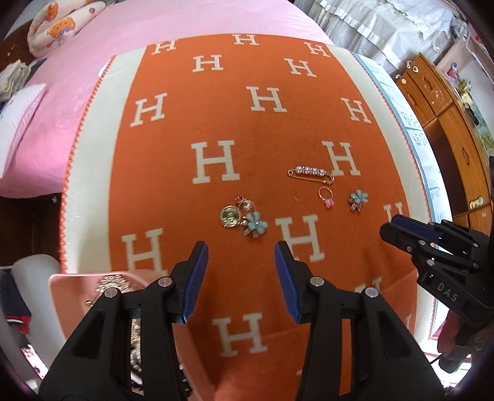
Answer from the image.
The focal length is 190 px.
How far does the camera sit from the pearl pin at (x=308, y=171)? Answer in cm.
18.8
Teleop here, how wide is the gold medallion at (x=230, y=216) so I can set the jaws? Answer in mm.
20
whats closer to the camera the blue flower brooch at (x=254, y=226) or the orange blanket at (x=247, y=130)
blue flower brooch
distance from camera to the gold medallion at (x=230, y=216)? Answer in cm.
16.9
